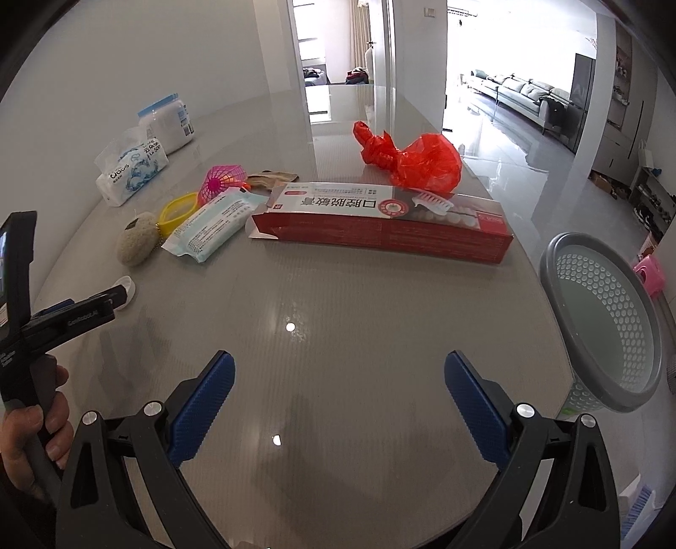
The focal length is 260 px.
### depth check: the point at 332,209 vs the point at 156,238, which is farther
point at 156,238

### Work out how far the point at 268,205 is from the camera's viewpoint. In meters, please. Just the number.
0.220

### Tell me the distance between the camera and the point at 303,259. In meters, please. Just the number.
0.227

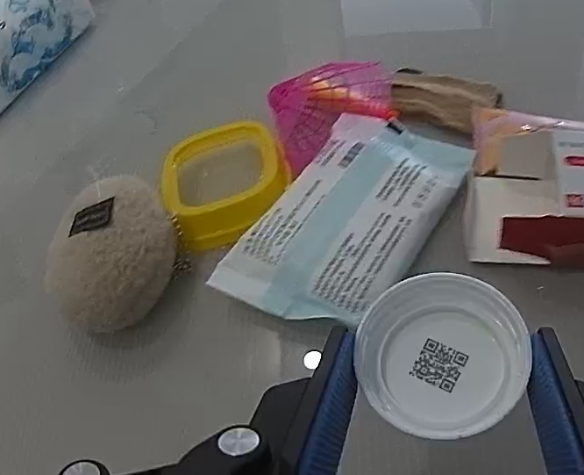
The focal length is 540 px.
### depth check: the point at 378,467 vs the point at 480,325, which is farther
point at 378,467

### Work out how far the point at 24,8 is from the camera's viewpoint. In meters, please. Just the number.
0.401

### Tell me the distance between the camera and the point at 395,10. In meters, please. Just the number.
0.377

